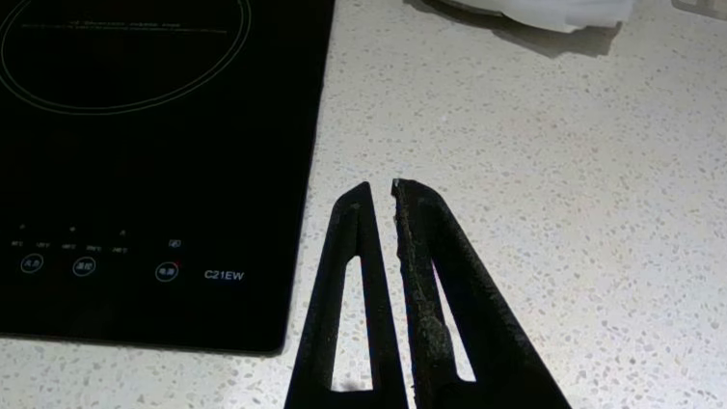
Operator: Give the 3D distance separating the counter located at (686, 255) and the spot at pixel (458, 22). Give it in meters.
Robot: 0.232 m
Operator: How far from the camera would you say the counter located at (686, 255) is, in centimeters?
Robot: 35.0 cm
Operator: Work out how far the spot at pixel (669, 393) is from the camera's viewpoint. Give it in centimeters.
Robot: 30.2 cm
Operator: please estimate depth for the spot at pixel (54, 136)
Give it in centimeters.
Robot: 39.2 cm
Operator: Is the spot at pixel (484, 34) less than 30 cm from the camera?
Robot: no
